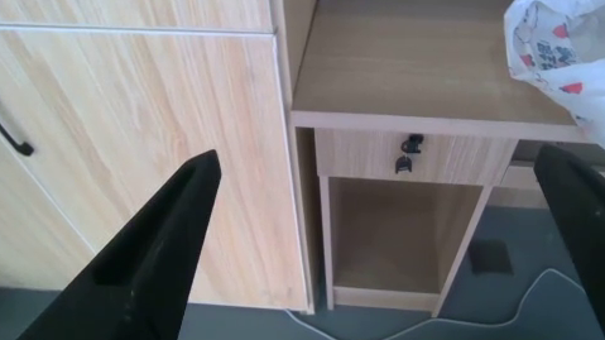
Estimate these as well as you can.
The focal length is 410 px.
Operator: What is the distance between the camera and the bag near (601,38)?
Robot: 64.4 centimetres or so.
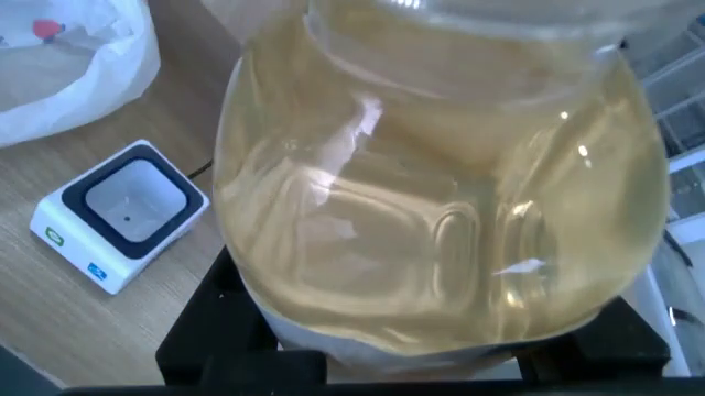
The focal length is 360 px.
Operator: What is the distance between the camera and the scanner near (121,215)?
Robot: 32.2 centimetres or so.
